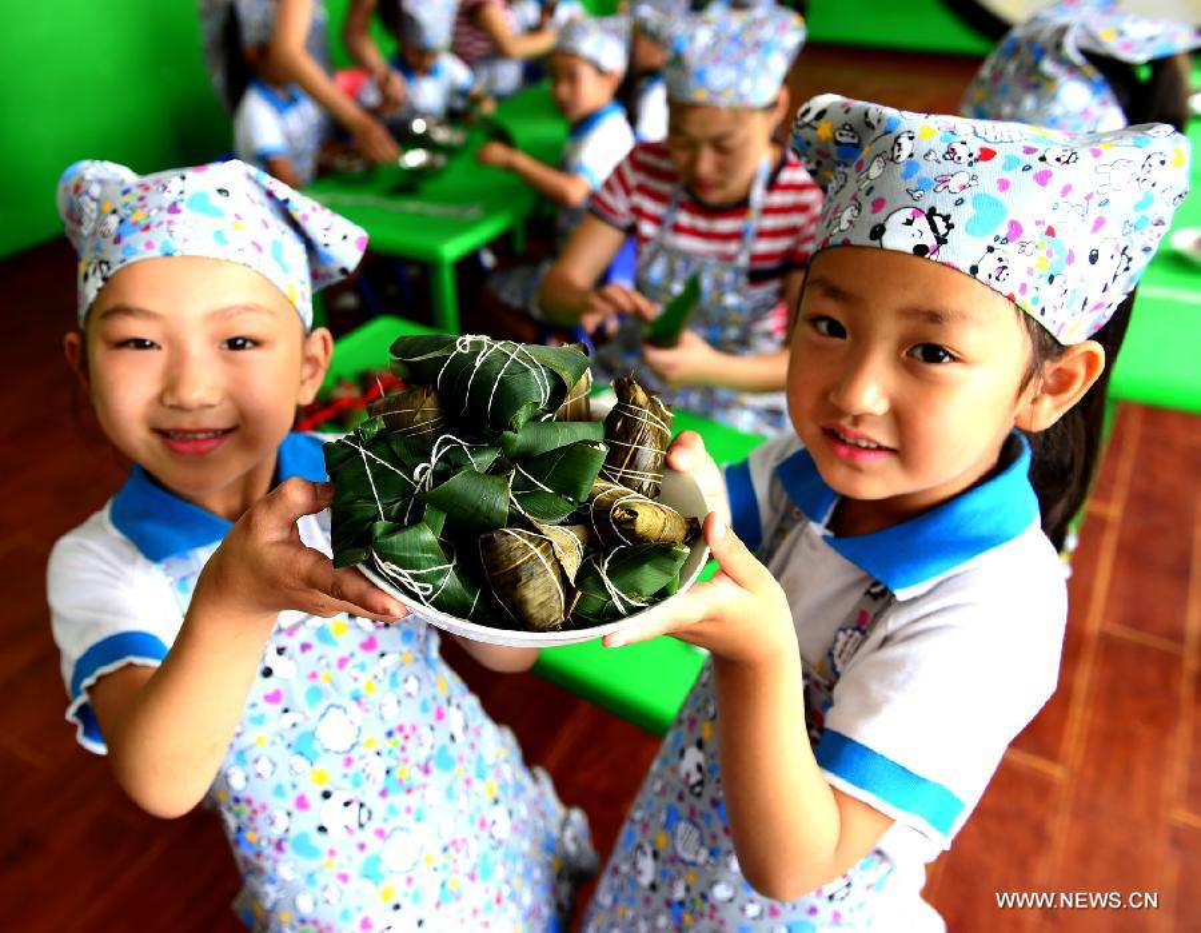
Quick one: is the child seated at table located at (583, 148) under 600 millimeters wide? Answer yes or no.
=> Yes
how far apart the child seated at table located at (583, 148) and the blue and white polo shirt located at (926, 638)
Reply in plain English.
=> Best guess: 1564 millimeters.
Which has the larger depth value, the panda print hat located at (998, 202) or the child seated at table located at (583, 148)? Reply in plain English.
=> The child seated at table sits farther back.
